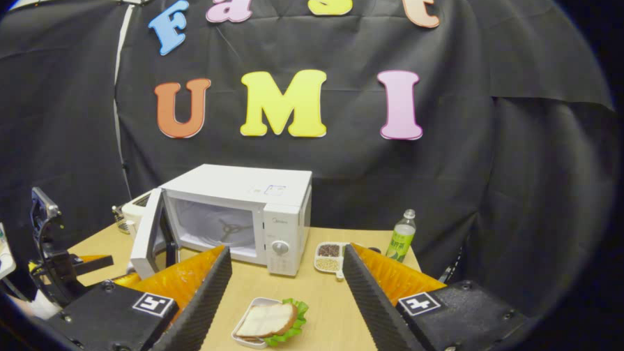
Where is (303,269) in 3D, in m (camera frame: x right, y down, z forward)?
(-0.016, 0.306, 0.597)

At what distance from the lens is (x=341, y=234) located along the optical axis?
0.783 meters

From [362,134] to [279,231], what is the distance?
0.539m

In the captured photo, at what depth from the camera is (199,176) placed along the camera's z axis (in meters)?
0.664

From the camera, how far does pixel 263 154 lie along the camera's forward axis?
3.014 ft

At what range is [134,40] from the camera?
737 mm

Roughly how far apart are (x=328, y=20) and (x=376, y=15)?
8.58 inches

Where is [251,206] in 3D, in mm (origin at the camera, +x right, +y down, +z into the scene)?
(-140, 85, 505)

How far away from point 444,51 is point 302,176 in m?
0.828

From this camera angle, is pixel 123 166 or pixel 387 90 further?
pixel 123 166

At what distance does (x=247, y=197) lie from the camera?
1.718ft

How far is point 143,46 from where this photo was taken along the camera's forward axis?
29.79 inches

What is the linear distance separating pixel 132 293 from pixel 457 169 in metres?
1.031

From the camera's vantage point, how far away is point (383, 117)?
2.641 feet

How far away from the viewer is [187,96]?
0.864m

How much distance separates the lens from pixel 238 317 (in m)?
0.390

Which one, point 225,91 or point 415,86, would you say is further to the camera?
point 225,91

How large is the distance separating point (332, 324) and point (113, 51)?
63.50 inches

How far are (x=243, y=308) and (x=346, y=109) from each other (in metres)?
0.815

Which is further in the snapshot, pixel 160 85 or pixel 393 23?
pixel 160 85

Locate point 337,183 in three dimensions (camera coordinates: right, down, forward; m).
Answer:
(0.102, 0.036, 0.901)
